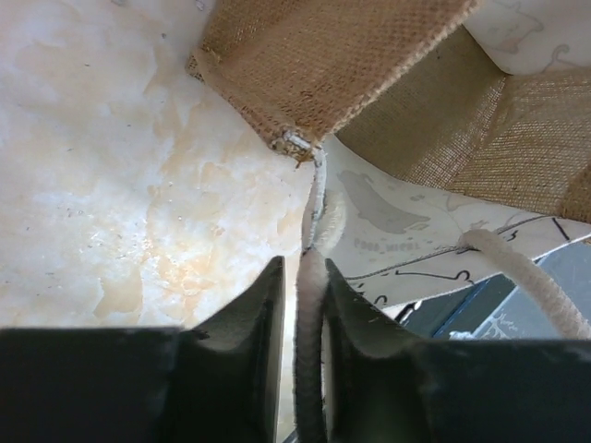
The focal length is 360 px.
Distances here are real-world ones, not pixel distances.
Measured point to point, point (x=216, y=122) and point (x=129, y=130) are 5 cm apart.
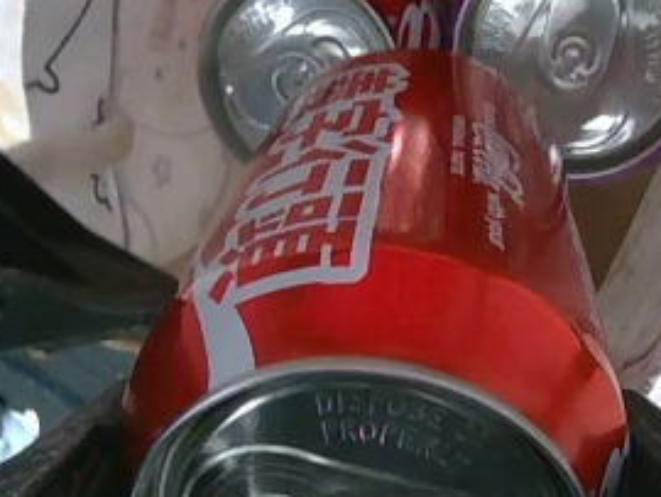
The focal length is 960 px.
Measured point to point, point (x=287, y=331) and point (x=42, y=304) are 7 cm apart.
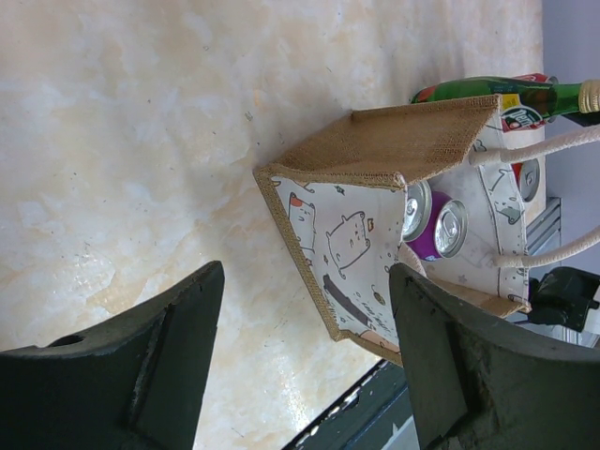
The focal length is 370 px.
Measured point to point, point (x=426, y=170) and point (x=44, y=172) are 25 cm apart.
